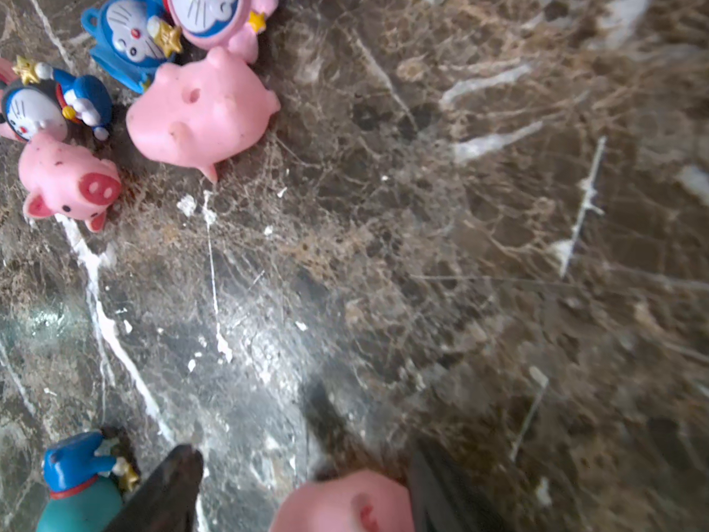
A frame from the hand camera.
How much distance separates the camera from the surface at (555, 292)? Report lengths in centimeters. Format: JSON
Answer: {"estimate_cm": 10}
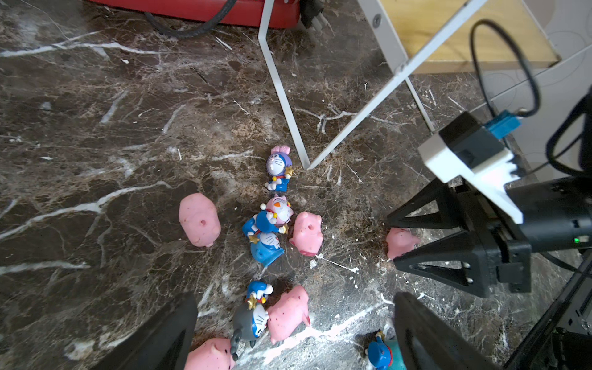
How much distance separates the camera from the grey-hatted figurine @ (251, 322)? Report lengths in centimeters. Format: JSON
Answer: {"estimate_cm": 17}
